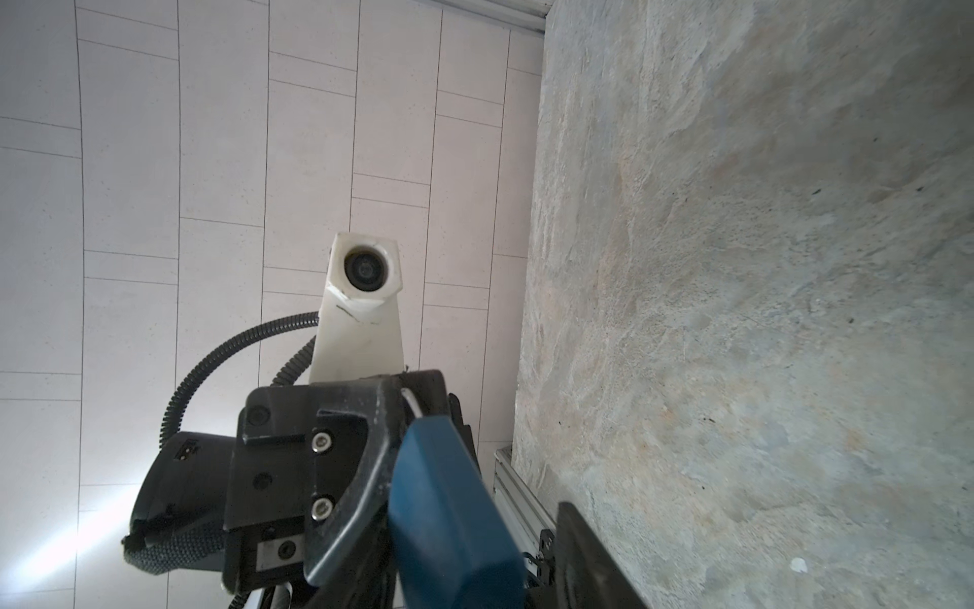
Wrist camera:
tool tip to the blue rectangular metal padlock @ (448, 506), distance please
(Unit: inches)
1.6 inches.
